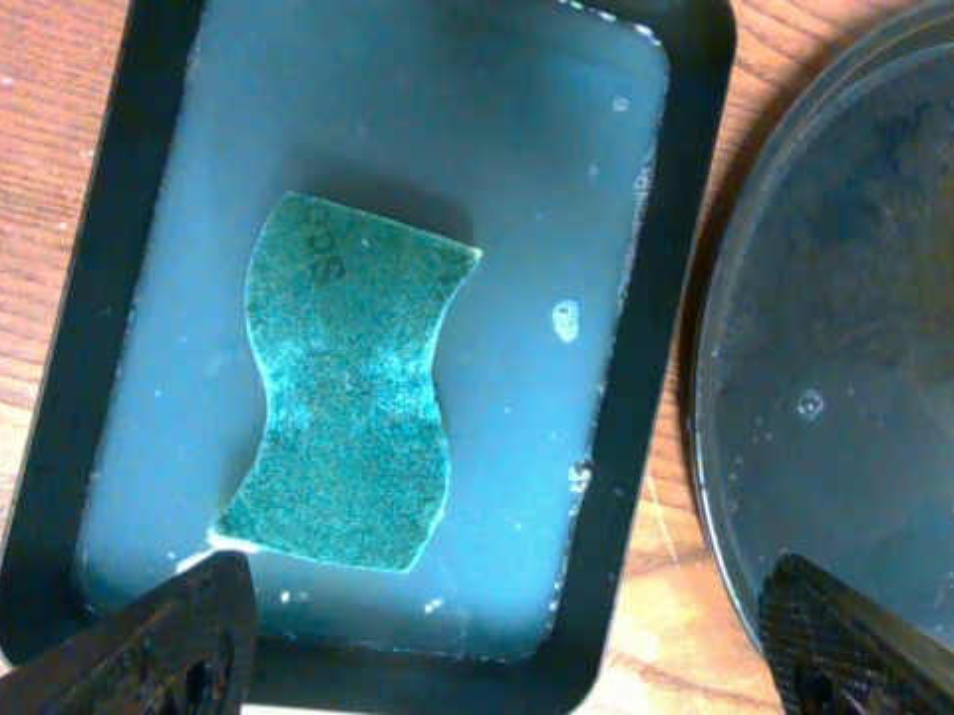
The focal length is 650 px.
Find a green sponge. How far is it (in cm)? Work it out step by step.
Location: (346, 378)
Opposite edges: (321, 562), (371, 214)
Apparent span = √((371 - 321)² + (562 - 214)²) = 352 px
Physical span ≈ 12.5 cm
Distance from the camera = focal length · physical span / apparent span = 650 · 12.5 / 352 = 23.1 cm
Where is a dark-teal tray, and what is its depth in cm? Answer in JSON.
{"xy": [531, 437], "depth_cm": 25.0}
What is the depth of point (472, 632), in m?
0.25
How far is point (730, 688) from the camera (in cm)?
28.1
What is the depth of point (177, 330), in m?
0.22
